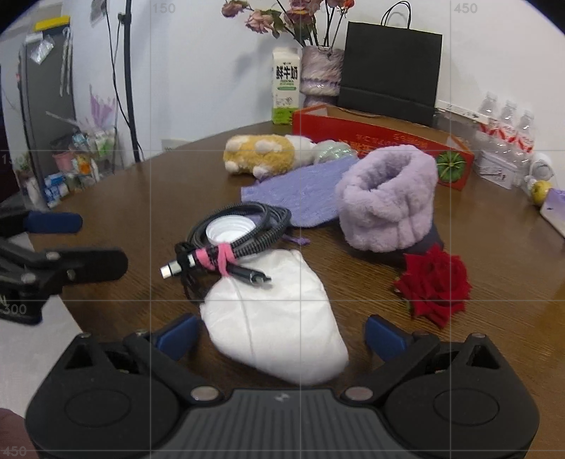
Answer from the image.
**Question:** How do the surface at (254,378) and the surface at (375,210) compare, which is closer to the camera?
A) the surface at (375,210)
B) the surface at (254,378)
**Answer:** B

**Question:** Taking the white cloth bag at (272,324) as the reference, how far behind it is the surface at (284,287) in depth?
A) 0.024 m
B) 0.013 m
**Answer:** A

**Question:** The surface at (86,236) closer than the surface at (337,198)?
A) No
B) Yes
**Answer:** A

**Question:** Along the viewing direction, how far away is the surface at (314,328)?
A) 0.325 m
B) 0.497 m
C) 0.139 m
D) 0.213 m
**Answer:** C

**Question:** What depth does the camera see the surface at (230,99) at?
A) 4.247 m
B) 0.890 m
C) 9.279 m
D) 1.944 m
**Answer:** B

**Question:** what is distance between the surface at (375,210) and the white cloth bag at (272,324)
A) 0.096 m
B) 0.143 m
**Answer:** A

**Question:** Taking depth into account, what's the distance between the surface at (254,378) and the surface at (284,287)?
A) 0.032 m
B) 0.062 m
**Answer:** B

